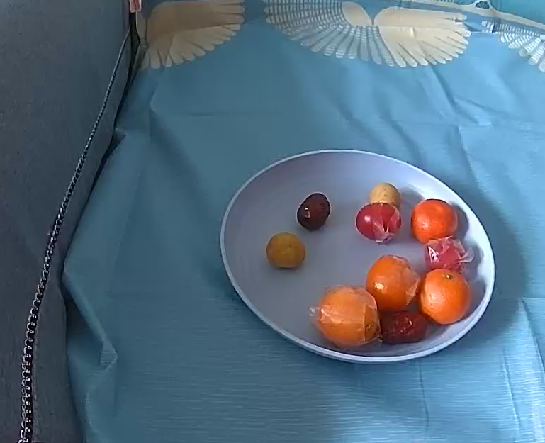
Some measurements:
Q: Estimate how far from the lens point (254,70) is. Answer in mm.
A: Looks like 578 mm.
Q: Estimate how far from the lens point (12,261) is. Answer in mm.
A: Looks like 285 mm.
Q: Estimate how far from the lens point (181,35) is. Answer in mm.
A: Looks like 642 mm.
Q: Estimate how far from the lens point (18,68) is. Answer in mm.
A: Looks like 356 mm.
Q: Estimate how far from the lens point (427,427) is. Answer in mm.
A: Looks like 292 mm.
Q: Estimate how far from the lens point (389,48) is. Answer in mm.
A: Looks like 618 mm.
